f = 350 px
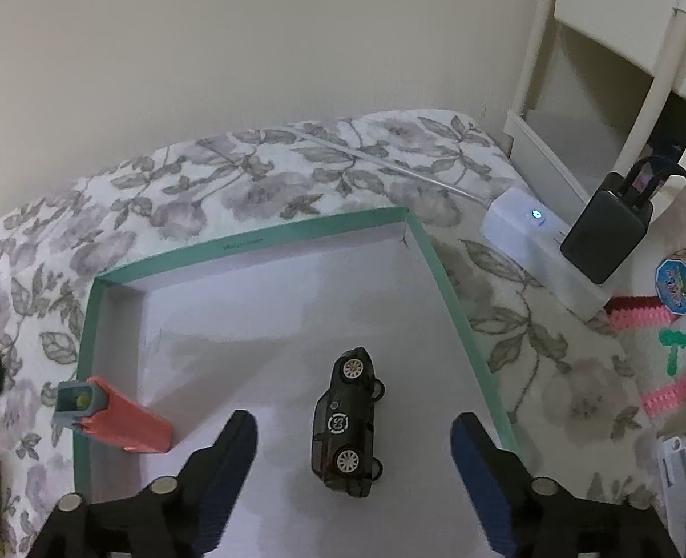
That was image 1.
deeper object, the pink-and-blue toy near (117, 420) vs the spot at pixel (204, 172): the spot at pixel (204, 172)
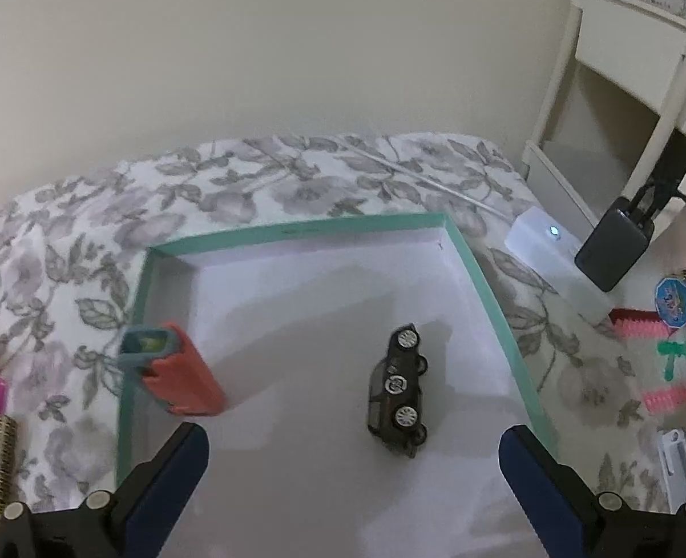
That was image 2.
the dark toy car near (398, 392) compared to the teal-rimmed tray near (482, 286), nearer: the dark toy car
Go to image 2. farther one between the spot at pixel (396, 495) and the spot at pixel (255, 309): the spot at pixel (255, 309)
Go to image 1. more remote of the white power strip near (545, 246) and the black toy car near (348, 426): the white power strip
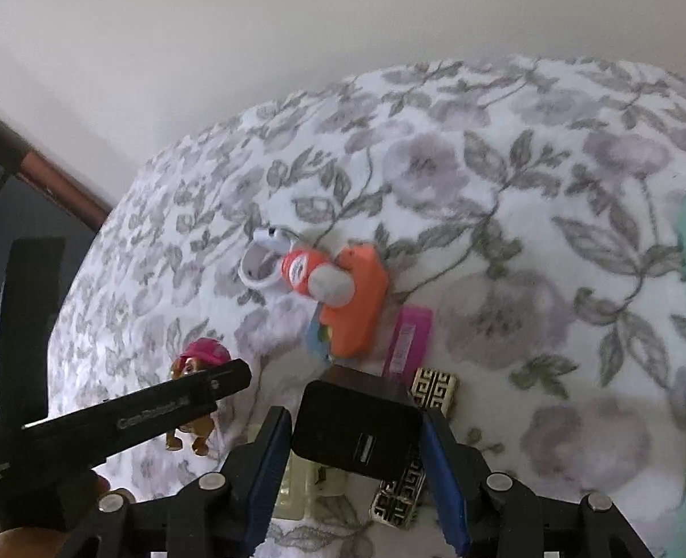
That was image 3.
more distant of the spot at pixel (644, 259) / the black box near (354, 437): the spot at pixel (644, 259)
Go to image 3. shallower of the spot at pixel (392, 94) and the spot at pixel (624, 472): the spot at pixel (624, 472)
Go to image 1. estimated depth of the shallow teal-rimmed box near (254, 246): 23.4 centimeters
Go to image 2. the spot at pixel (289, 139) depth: 39.7 centimeters
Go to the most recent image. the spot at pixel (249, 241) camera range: 31.6 centimeters
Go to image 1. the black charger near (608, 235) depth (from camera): 17.8 centimeters
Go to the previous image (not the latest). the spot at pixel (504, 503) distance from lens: 15.5 centimeters
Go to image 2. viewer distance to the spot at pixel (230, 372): 20.4 centimeters
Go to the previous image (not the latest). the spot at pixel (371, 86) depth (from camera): 39.2 centimeters
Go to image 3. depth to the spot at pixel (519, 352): 16.1 centimeters
